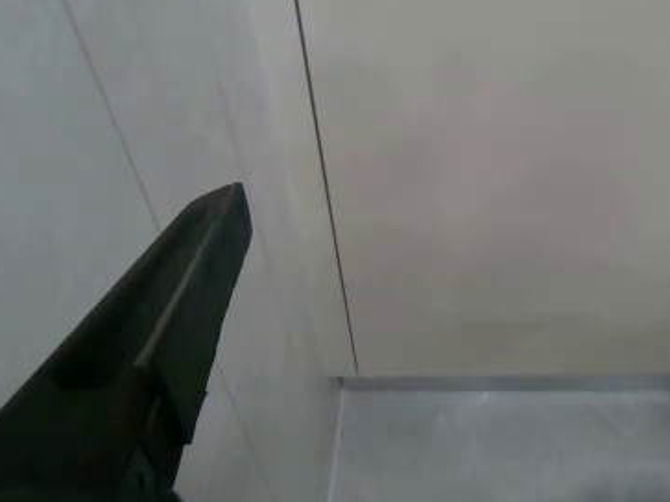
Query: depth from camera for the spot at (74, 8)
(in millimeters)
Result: About 251 millimeters.
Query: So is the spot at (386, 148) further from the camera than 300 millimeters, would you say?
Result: Yes.
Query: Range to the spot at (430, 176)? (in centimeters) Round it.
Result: About 52 centimeters.
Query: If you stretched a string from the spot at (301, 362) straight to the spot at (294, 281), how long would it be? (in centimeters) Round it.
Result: About 9 centimeters.
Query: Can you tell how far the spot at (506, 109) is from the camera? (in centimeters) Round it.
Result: About 47 centimeters.
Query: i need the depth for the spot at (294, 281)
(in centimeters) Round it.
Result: About 58 centimeters.
